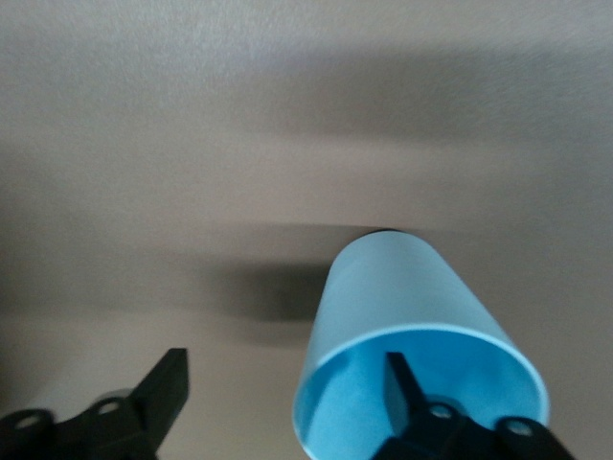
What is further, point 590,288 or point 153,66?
point 590,288

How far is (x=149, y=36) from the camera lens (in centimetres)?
15.0

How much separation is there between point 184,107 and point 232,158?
0.096 feet

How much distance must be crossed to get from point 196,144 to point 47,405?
0.726ft

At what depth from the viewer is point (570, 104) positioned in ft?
0.493

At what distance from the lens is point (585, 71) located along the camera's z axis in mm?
145

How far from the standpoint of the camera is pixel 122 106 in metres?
0.162

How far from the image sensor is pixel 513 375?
4.92 inches

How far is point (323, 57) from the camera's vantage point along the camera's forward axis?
0.149 metres

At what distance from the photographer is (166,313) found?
0.210 metres

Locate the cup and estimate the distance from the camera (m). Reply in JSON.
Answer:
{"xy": [402, 287], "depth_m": 0.125}

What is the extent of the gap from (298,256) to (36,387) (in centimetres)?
20.5

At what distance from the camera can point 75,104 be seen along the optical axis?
16.3 cm

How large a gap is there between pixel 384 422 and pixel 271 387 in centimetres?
9.7

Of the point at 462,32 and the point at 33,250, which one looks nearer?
the point at 462,32

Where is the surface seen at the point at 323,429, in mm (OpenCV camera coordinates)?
(5, 72, 135)

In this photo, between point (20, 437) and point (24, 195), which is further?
point (24, 195)

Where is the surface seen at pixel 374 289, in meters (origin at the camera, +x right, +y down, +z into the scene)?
(0.022, 0.019, 0.127)
